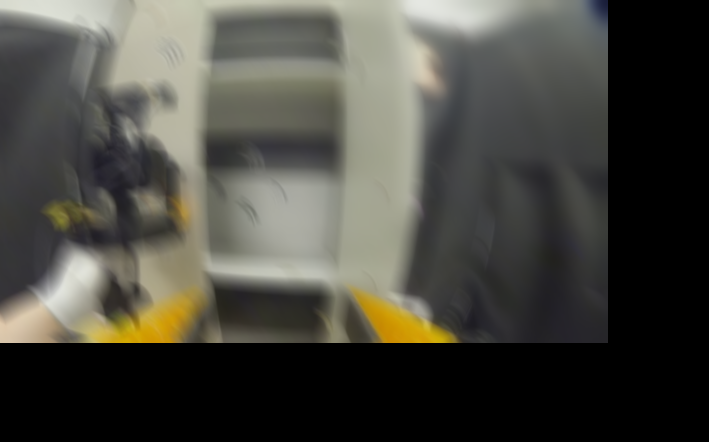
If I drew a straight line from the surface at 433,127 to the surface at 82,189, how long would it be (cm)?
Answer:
145.1 cm.
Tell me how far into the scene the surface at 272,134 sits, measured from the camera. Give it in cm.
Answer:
66.5 cm.
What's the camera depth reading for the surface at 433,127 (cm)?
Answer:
91.6 cm.
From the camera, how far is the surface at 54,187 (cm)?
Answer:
65.6 cm.
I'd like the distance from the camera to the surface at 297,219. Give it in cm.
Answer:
67.8 cm.
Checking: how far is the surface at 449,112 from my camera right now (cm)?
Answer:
90.9 cm.
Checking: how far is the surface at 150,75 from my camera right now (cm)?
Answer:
35.7 cm.
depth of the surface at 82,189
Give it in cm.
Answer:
79.8 cm.
